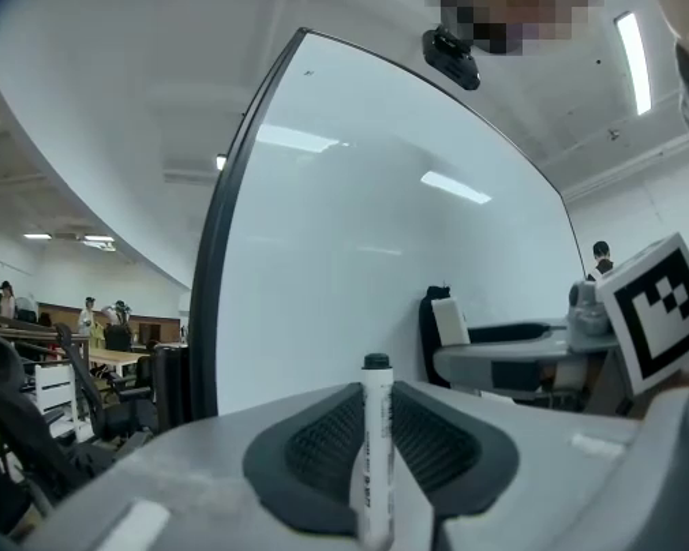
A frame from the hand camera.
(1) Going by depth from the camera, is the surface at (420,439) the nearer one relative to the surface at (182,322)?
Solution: yes
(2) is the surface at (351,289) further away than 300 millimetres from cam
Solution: no
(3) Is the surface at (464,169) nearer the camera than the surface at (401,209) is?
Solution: no
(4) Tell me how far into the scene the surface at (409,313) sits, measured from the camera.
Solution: Relative to the camera, the surface at (409,313) sits at a depth of 185 millimetres.
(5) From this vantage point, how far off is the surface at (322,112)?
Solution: The surface at (322,112) has a depth from the camera of 211 millimetres.
